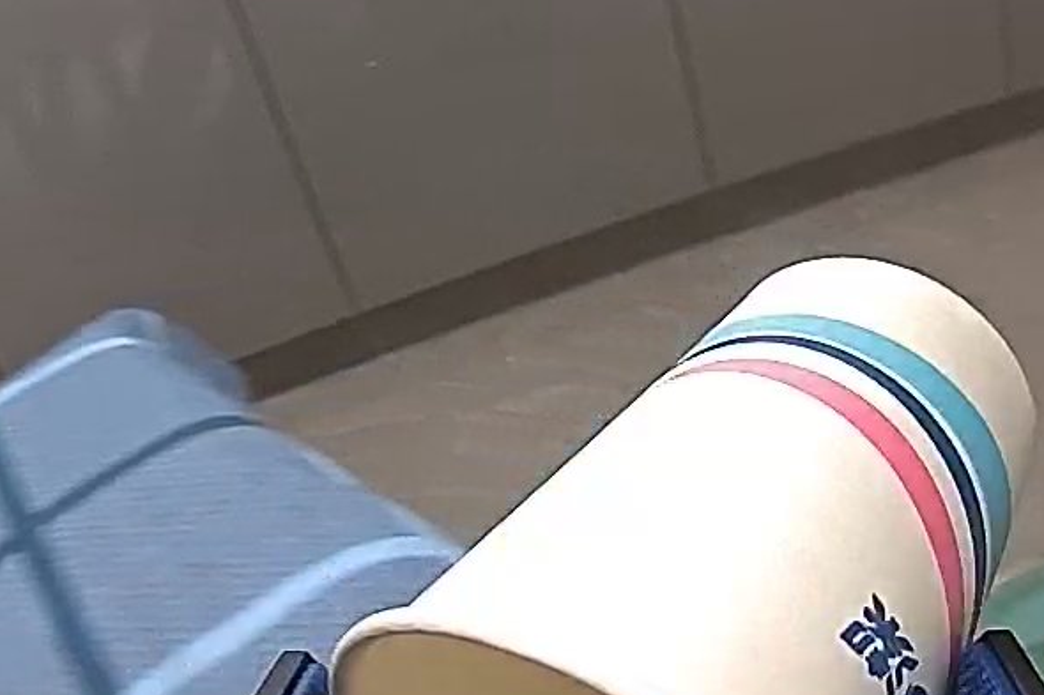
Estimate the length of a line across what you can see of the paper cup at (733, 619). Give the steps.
Physical span ≈ 4.9 cm
Edge pixels: (488, 535), (945, 693)
Apparent span = √((945 − 488)² + (693 − 535)²) = 484 px
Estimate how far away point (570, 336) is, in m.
1.224
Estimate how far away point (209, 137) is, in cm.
105.2
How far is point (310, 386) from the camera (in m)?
1.261
